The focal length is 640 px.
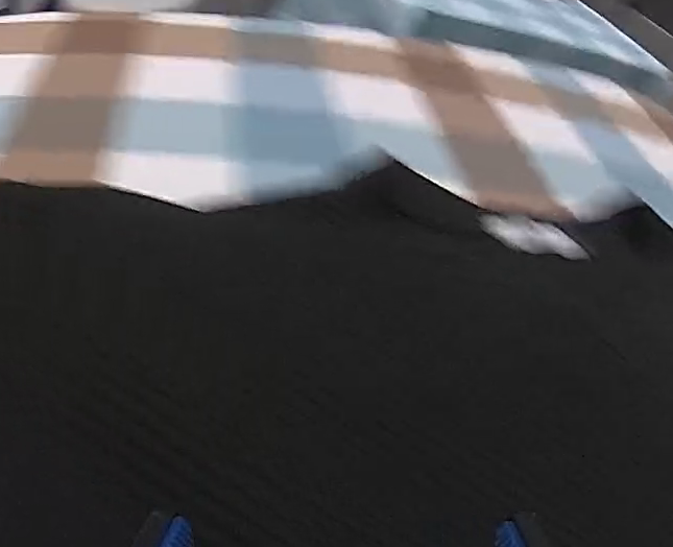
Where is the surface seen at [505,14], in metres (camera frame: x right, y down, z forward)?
(0.303, -0.480, 1.078)

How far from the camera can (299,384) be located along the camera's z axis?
8.35 inches

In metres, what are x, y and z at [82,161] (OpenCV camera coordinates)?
(-0.132, -0.062, 0.317)

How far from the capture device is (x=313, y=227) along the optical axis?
0.943ft

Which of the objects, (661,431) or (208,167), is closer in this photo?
(661,431)

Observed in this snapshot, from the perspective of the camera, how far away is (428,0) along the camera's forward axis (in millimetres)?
1003

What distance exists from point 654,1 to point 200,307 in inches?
112.78

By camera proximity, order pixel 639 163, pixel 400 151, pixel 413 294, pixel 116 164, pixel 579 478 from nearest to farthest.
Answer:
pixel 579 478 < pixel 413 294 < pixel 116 164 < pixel 400 151 < pixel 639 163

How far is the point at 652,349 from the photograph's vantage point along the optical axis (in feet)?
0.89

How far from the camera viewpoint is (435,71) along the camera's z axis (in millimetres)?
504

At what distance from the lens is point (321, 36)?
0.51 metres

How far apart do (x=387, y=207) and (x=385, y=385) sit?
0.12m

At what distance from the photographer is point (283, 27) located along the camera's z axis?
511mm

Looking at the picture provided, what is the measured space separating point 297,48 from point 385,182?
21.2 centimetres

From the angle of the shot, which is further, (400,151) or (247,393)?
(400,151)

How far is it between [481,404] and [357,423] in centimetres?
4.9

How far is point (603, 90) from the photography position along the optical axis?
59.4cm

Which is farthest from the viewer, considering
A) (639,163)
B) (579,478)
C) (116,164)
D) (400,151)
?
(639,163)

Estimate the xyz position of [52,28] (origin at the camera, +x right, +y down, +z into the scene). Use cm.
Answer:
(-21.8, -19.7, 44.2)

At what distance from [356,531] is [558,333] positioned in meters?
0.14

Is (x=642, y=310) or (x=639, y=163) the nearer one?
(x=642, y=310)

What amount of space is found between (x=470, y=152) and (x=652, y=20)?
2.58m

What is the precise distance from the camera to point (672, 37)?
7.513 ft
